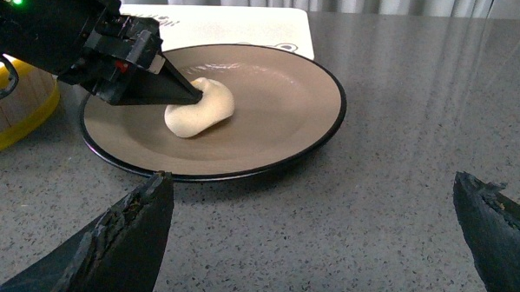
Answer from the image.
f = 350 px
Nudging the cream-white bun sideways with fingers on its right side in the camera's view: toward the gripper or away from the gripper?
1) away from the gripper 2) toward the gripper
1) away from the gripper
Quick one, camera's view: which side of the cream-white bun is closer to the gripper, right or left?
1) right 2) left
1) right
